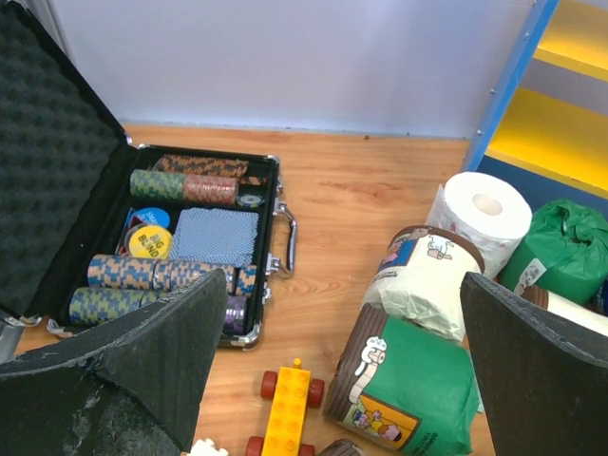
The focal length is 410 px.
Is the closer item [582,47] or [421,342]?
[421,342]

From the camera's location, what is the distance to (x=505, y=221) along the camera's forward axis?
458mm

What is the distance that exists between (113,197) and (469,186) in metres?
0.451

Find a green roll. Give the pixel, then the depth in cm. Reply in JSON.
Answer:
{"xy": [408, 389], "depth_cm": 33.8}

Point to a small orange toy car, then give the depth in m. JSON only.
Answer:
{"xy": [287, 408], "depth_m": 0.392}

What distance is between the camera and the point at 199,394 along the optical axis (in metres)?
0.124

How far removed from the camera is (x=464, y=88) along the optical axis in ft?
2.290

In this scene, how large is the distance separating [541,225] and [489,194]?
0.231 feet

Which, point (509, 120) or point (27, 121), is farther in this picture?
point (509, 120)

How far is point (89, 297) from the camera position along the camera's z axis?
1.441ft

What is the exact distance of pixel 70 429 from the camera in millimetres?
66

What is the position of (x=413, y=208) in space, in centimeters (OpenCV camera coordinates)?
(17.2, -3.0, 62.6)

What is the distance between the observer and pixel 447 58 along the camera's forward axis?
2.162ft

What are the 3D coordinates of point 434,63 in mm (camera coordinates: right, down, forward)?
(218, -275, 665)

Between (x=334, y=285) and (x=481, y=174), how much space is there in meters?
0.237

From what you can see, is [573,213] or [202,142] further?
[202,142]

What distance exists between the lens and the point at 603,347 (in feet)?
0.253

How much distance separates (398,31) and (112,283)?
0.534 metres

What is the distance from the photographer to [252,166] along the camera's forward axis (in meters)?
0.613
